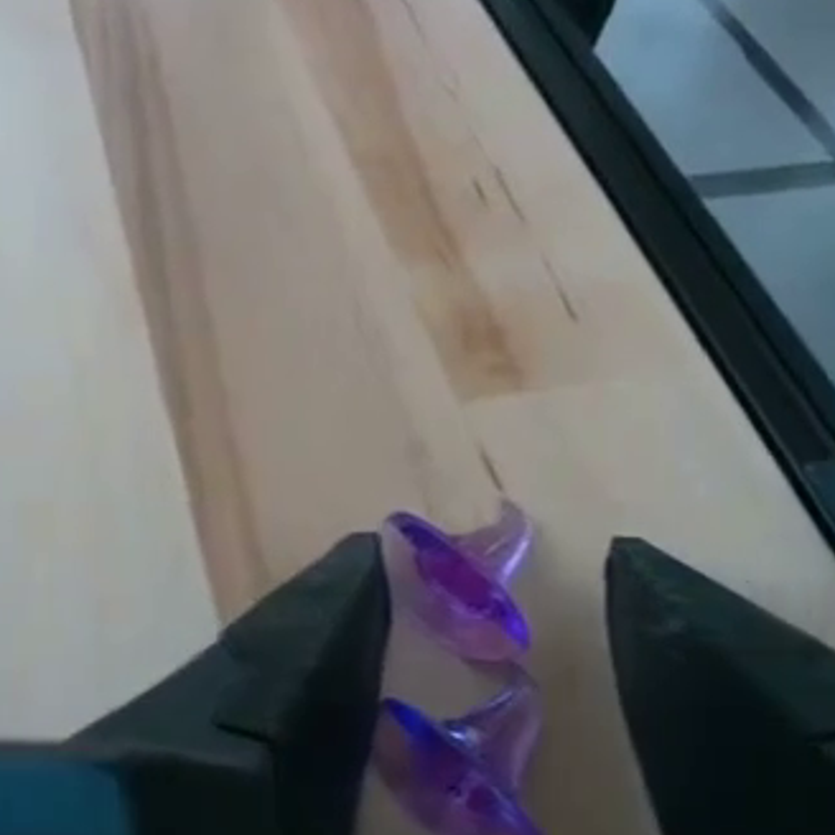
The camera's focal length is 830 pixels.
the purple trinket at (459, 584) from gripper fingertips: 0.6 cm.
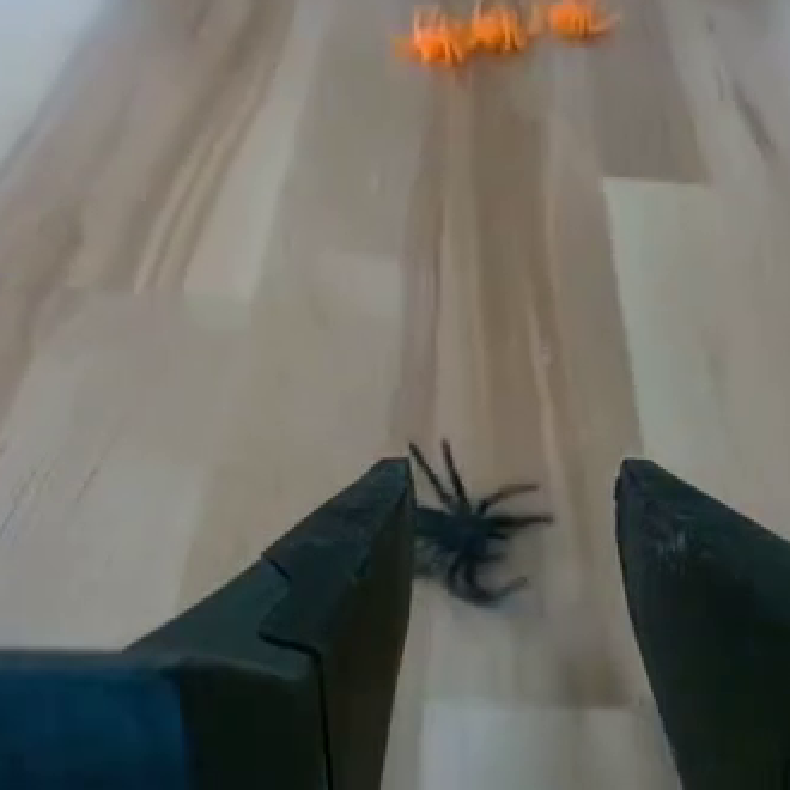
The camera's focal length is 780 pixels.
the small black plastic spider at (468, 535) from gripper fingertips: 3.9 cm.
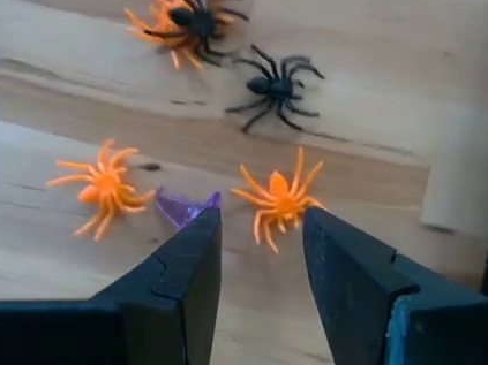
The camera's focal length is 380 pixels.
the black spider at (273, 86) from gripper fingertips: 4.8 cm.
